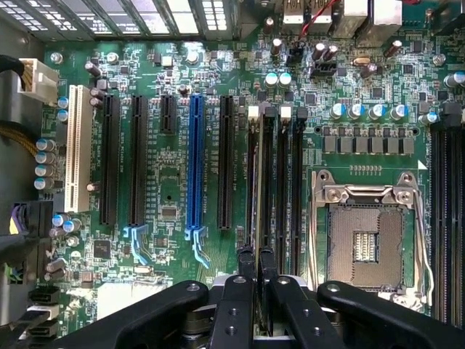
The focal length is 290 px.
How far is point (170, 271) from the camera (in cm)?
19.9
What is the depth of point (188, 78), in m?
0.202
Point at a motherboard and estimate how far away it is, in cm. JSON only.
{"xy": [215, 148], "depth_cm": 20.0}
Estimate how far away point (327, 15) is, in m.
0.183
